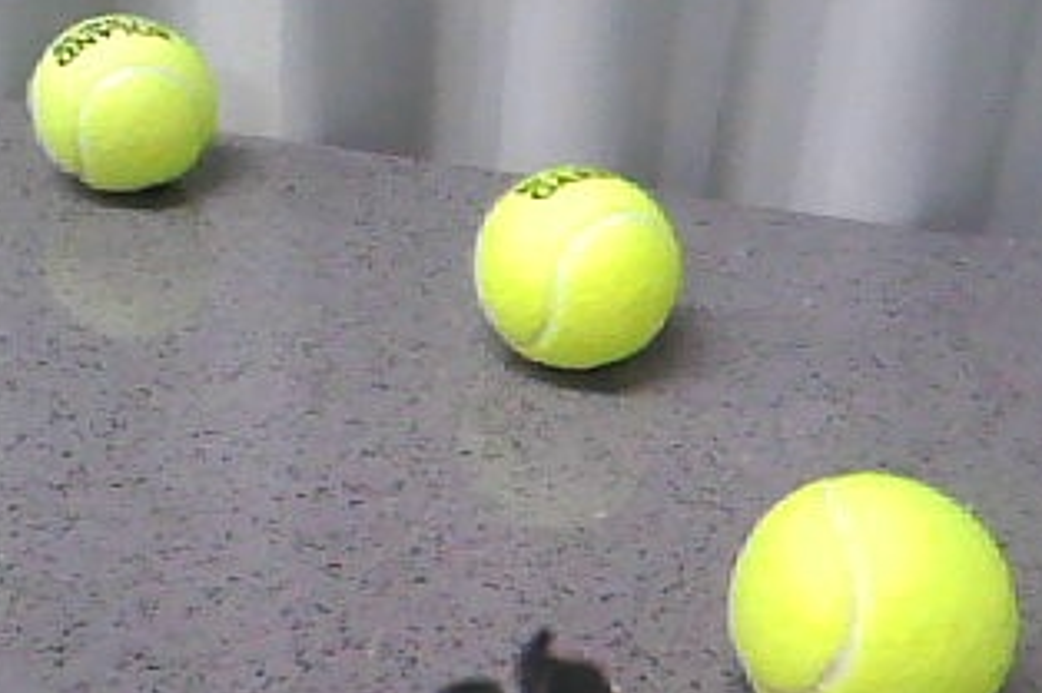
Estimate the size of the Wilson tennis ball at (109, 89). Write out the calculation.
Real size ≈ 6.6 cm
Edges: (58, 38), (187, 167)
Apparent size = sqrt((187 - 58)^2 + (167 - 38)^2) = 182 px
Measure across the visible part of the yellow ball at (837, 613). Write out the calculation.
Real size ≈ 6.6 cm
Edges: (731, 613), (1017, 613)
Apparent size = 1017 - 731 = 286 px
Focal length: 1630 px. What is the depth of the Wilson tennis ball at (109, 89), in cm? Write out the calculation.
Depth = focal length * real size / apparent size = 1630 * 6.6 / 182 = 59.1 cm
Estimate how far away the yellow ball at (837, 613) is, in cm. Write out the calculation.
Depth = focal length * real size / apparent size = 1630 * 6.6 / 286 = 37.6 cm
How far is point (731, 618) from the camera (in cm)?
40.5
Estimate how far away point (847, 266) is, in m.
0.63
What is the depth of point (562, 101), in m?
0.67
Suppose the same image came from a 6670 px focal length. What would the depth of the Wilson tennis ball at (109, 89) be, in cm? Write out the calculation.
Depth = focal length * real size / apparent size = 6670 * 6.6 / 182 = 241.9 cm
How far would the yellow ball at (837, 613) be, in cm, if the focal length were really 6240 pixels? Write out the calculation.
Depth = focal length * real size / apparent size = 6240 * 6.6 / 286 = 144.0 cm
